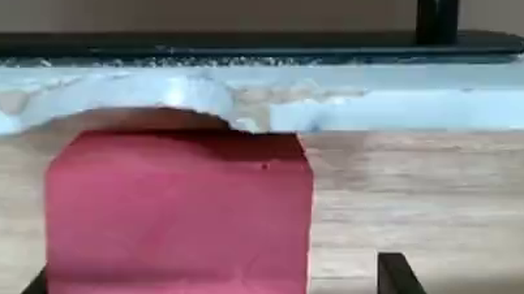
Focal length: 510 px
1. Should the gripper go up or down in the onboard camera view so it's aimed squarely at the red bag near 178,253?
Up.
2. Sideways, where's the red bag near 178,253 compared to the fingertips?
Left by 1.0cm.
